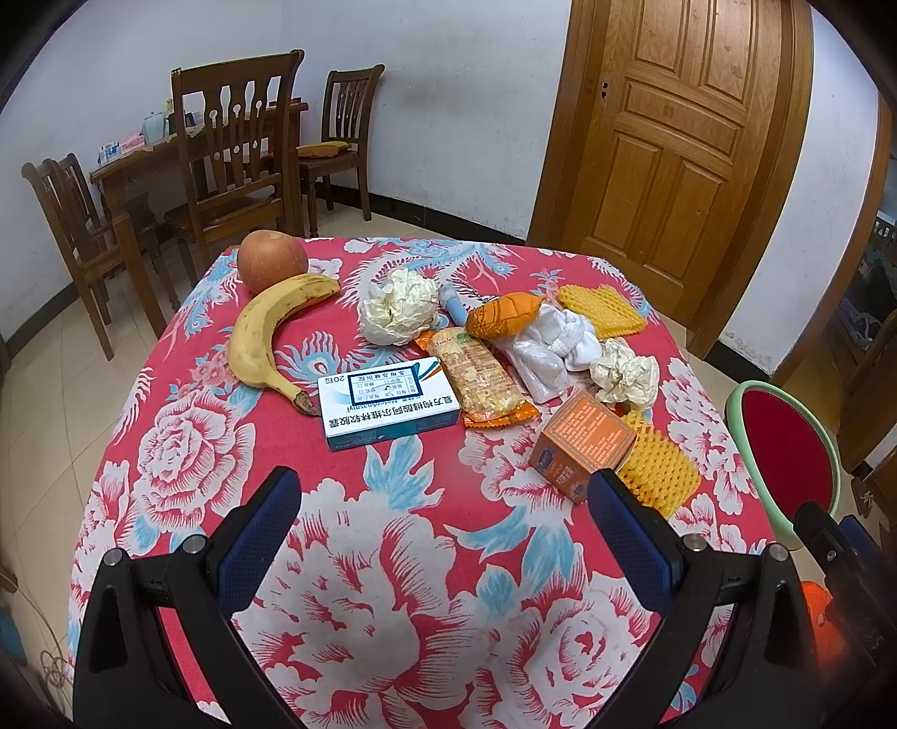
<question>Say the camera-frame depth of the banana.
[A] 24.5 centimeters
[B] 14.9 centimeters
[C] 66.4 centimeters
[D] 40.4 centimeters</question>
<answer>A</answer>
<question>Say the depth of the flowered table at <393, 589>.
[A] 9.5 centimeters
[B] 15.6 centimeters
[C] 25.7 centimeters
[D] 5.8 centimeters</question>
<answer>B</answer>
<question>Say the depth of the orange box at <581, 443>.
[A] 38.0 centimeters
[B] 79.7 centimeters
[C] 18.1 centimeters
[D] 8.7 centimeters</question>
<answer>C</answer>
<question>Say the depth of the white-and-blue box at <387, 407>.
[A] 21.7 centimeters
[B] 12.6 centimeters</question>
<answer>A</answer>
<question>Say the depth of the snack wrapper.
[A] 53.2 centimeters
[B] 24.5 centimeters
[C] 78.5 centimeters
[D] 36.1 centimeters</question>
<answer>B</answer>
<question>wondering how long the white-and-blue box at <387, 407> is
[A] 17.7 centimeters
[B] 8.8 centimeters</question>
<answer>B</answer>
